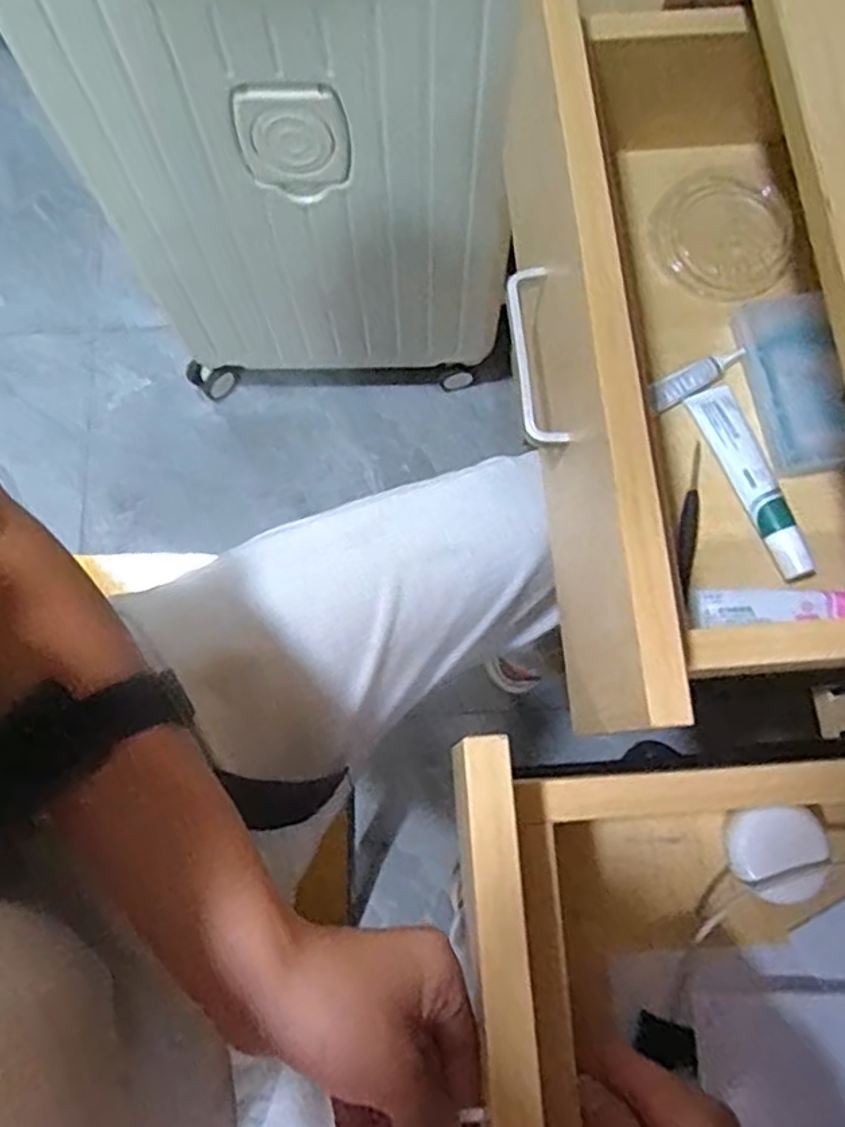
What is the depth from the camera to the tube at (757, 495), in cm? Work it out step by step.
Edge pixels: (703, 390), (808, 576)
True size across the line of sight ~ 12.0 cm
Size in pixels = sqrt((808 - 703)**2 + (576 - 390)**2) = 214 px
Focal length ~ 750 px
Distance from the camera = focal length * true size / size in pixels = 750 * 12.0 / 214 = 42.1 cm
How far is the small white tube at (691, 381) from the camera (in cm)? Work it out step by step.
Edge pixels: (652, 401), (745, 354)
True size across the line of sight ~ 6.2 cm
Size in pixels = sqrt((745 - 652)**2 + (401 - 354)**2) = 104 px
Distance from the camera = focal length * true size / size in pixels = 750 * 6.2 / 104 = 44.7 cm
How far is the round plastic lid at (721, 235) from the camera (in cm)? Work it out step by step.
Edge pixels: (648, 235), (794, 235)
True size across the line of sight ~ 9.1 cm
Size in pixels = 794 - 648 = 146 px
Distance from the camera = focal length * true size / size in pixels = 750 * 9.1 / 146 = 46.7 cm
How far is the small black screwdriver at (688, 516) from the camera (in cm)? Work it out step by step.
Edge pixels: (698, 441), (681, 597)
True size across the line of sight ~ 8.9 cm
Size in pixels = sqrt((698 - 681)**2 + (597 - 441)**2) = 157 px
Distance from the camera = focal length * true size / size in pixels = 750 * 8.9 / 157 = 42.5 cm
